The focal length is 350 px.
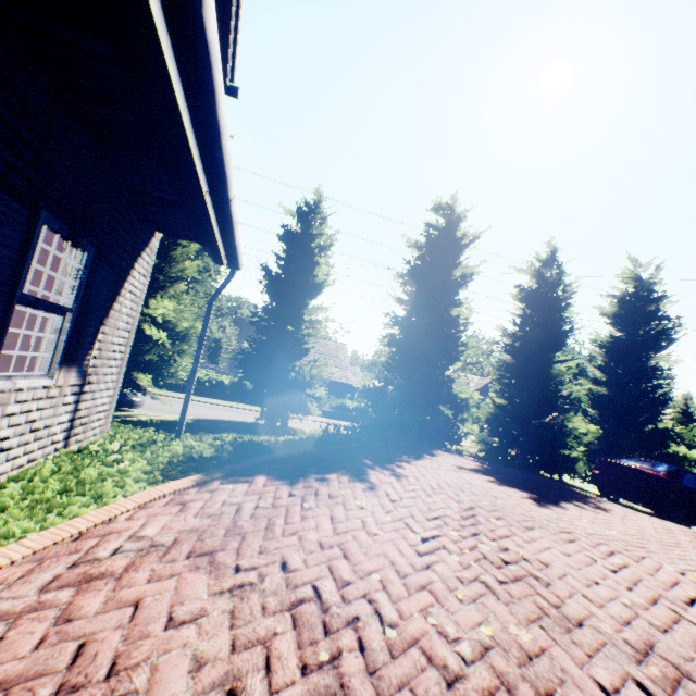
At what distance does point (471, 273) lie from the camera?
46.2 ft

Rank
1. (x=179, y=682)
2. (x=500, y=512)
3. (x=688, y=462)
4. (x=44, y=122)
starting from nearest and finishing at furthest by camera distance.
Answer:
1. (x=179, y=682)
2. (x=44, y=122)
3. (x=500, y=512)
4. (x=688, y=462)

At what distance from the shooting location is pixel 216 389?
28453mm

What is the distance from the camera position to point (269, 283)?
13.2 m

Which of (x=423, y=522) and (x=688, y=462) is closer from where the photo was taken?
(x=423, y=522)

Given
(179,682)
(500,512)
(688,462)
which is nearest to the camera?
(179,682)

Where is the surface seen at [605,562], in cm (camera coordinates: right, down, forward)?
(290, 242, 393)

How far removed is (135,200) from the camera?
478 centimetres

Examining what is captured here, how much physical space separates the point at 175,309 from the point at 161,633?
1187 centimetres

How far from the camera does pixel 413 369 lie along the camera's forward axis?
13594 mm

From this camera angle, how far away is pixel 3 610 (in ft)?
6.27

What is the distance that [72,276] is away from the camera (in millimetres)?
3895

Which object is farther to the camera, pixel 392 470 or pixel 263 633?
pixel 392 470

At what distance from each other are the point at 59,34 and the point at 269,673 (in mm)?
4137

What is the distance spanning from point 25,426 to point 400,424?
11621 mm

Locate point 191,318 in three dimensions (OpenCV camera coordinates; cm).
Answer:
(-571, -109, 1273)

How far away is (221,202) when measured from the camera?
12.2 ft

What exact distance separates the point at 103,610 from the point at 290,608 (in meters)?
1.11

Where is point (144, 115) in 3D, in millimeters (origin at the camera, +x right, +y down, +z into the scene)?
(-1752, -1995, 2990)

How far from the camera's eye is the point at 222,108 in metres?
2.47

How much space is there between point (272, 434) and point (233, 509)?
23.2 ft

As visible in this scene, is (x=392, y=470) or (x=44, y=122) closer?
(x=44, y=122)

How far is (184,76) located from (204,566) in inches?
132
